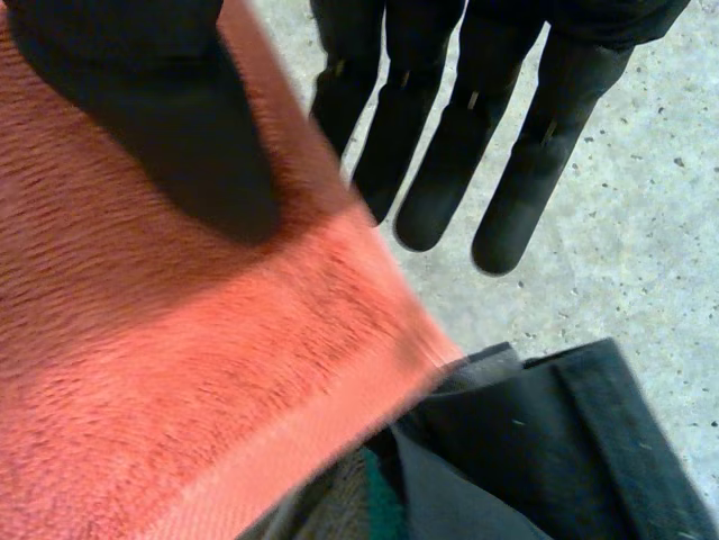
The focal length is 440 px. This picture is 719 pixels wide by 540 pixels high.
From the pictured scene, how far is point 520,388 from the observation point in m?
0.12

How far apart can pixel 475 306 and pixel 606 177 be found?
0.20m

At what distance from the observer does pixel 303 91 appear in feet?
1.60

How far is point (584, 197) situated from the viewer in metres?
0.47

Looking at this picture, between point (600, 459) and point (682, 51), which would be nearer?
point (600, 459)

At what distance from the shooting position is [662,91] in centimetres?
45.5

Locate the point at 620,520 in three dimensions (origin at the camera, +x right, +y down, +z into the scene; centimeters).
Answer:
(6.7, 6.4, 11.0)

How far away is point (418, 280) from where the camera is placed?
500mm

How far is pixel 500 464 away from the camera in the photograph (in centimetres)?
12.5

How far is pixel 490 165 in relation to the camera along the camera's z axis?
0.48 metres

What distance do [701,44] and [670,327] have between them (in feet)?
0.97

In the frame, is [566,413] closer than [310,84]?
Yes

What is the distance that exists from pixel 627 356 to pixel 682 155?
0.727 ft

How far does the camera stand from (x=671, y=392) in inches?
19.27

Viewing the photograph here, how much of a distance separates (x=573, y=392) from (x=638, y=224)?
43.7cm

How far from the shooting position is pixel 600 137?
1.526ft

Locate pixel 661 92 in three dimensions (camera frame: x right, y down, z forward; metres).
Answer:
(0.317, -0.180, 0.455)

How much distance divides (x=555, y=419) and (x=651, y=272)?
44.8 centimetres

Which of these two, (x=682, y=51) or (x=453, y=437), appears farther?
(x=682, y=51)

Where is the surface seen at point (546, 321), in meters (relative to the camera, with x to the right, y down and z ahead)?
(0.213, 0.061, 0.493)

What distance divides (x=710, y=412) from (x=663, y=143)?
0.989 feet
